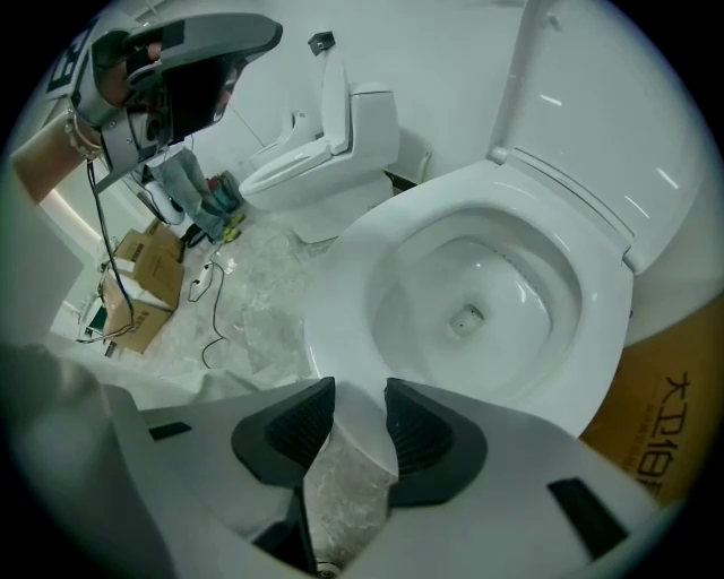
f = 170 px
- If you measured from the camera, would the surface at (248, 362) or the surface at (250, 260) be closer? Answer in a sentence.
- I'd say the surface at (248, 362).
- The surface at (225, 328) and the surface at (287, 240): distance? Answer in a sentence.
- It's about 61.6 centimeters.
- Check if the surface at (208, 258) is closer to camera than the surface at (225, 328).
- No
